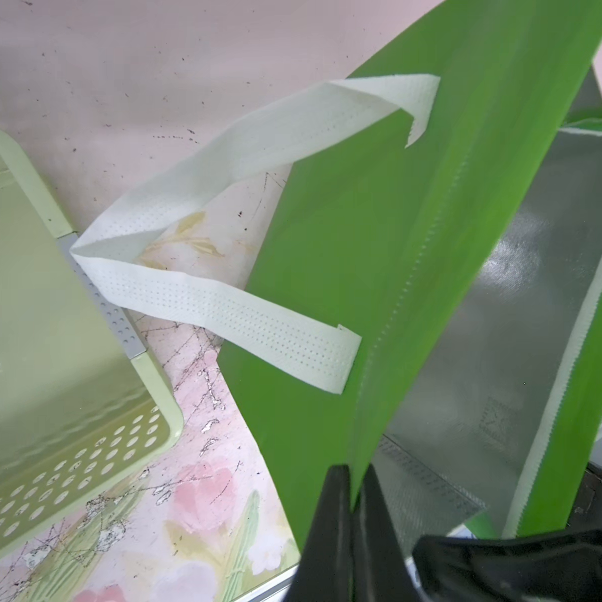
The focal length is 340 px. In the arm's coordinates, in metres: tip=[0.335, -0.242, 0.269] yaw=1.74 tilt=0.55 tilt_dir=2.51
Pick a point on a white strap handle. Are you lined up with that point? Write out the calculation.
White strap handle: at (129, 285)
Where the gripper would land: (306, 420)
Offset right in the picture ≈ -0.063 m
Offset up in the picture ≈ 0.049 m
Picture right, in the arm's axes = (cos(yaw), sin(yaw)) = (cos(1.74), sin(1.74)) = (-0.168, 0.986)
Picture up, in the arm's axes = (-sin(yaw), cos(yaw)) = (-0.986, -0.168)
Move = offset right × picture right + offset up × picture up = -0.063 × (-0.168, 0.986) + 0.049 × (-0.986, -0.168) = (-0.038, -0.070) m
Target = tip + move = (0.335, -0.242) + (-0.038, -0.070) = (0.297, -0.312) m
Distance to move = √((-0.038)² + (-0.070)²) = 0.080 m
Lined up (within 0.02 m)? 0.080 ≥ 0.02, so no
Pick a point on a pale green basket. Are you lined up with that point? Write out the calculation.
Pale green basket: at (25, 406)
Where the gripper would land: (306, 420)
Offset right in the picture ≈ -0.167 m
Offset up in the picture ≈ -0.049 m, after correcting for the viewing angle (in raw pixels, the point is above the landing spot)
Picture right, in the arm's axes = (cos(yaw), sin(yaw)) = (cos(1.74), sin(1.74)) = (-0.168, 0.986)
Picture up, in the arm's axes = (-sin(yaw), cos(yaw)) = (-0.986, -0.168)
Move = offset right × picture right + offset up × picture up = -0.167 × (-0.168, 0.986) + (-0.049) × (-0.986, -0.168) = (0.076, -0.156) m
Target = tip + move = (0.335, -0.242) + (0.076, -0.156) = (0.411, -0.398) m
Distance to move = √(0.076² + (-0.156)²) = 0.174 m
Lined up (within 0.02 m)? 0.174 ≥ 0.02, so no
